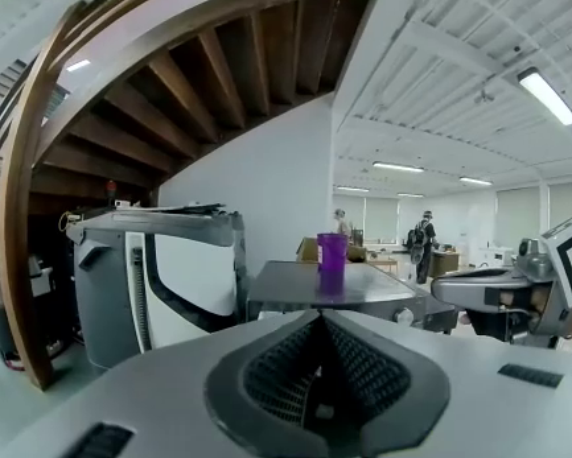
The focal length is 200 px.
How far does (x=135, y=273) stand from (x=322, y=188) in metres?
1.73

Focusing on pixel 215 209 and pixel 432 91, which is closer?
pixel 215 209

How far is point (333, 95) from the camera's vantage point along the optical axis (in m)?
1.87

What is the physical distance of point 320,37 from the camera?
1037 millimetres

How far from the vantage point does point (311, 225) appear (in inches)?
78.84

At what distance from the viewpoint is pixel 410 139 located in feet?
8.61

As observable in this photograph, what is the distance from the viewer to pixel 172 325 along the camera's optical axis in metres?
0.66

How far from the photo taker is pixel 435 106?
1.76 meters

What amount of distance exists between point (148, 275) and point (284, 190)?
4.875 feet

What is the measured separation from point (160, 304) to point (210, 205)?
0.46 m

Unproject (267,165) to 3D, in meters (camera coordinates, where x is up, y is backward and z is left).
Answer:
(0.623, -1.912, 0.192)

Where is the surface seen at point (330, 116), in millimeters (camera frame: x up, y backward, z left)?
(1226, -1923, -465)

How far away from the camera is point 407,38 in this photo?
856 millimetres

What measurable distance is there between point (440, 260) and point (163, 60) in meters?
5.09

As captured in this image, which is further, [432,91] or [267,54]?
[432,91]

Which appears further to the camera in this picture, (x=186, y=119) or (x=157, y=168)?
(x=157, y=168)

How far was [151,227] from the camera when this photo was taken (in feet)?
2.16

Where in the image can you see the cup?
[332,263]
